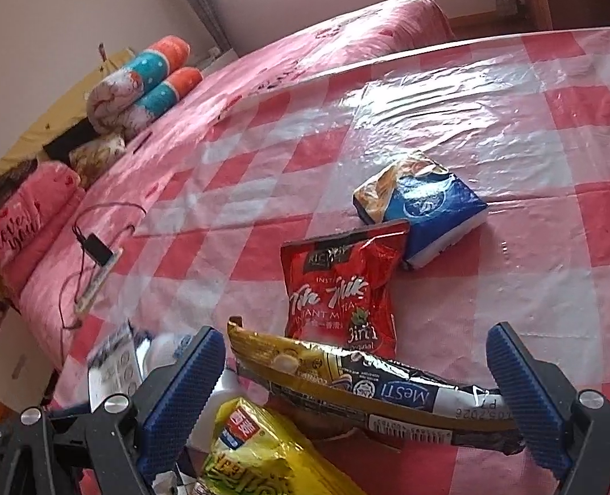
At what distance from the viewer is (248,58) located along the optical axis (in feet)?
5.496

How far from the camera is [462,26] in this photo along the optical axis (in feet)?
6.107

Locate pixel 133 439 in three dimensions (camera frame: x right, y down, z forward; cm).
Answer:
(-4.3, 4.5, 6.7)

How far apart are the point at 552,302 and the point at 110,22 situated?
3106 millimetres

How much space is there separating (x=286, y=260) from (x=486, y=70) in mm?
247

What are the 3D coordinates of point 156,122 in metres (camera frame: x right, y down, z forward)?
(-0.823, -0.651, 1.686)

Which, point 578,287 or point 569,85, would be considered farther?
point 569,85

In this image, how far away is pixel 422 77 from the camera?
0.302m

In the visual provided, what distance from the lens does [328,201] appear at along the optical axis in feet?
0.821

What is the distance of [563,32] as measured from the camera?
233 mm

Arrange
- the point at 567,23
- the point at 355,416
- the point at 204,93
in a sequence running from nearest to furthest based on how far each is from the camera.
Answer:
the point at 355,416 < the point at 567,23 < the point at 204,93

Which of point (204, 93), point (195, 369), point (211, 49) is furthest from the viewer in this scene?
point (211, 49)

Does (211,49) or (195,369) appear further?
(211,49)

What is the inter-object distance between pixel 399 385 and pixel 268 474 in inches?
2.46

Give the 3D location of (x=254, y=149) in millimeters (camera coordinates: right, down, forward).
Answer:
(-57, -107, 375)

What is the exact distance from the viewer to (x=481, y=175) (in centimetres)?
19.1

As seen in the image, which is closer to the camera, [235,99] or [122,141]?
[235,99]

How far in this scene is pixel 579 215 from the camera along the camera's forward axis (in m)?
0.139

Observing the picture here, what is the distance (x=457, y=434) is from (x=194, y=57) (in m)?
3.115

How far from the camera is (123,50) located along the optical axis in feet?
6.976

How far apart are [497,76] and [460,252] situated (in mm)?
192

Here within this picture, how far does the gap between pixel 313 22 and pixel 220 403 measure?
2843 mm

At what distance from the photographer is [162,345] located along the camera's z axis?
0.210m
